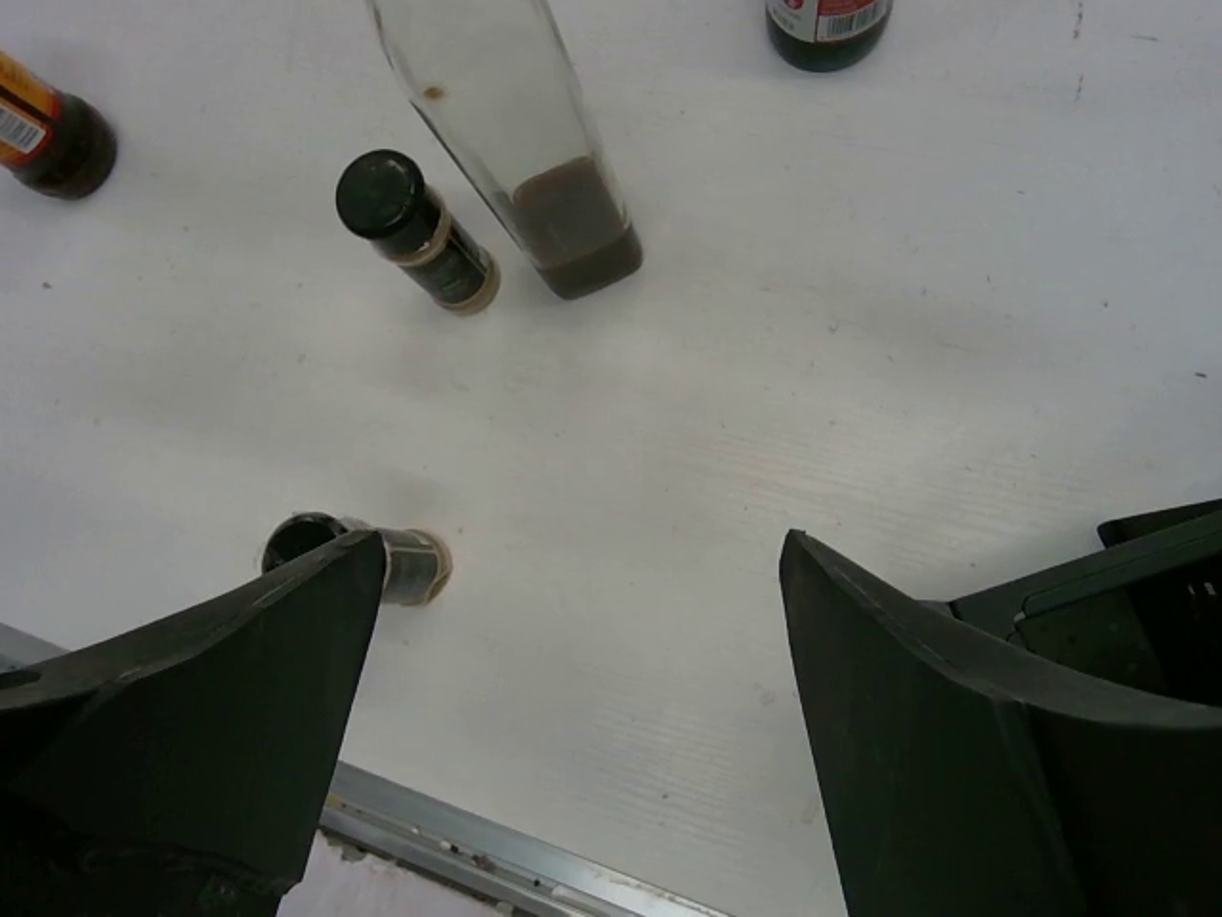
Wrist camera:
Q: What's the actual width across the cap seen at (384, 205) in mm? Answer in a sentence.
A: It's about 38 mm across.
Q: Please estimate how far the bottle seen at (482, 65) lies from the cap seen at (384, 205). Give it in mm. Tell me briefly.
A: Around 99 mm, point to point.
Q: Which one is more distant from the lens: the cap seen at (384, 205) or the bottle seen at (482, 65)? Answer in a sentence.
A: I'd go with the cap.
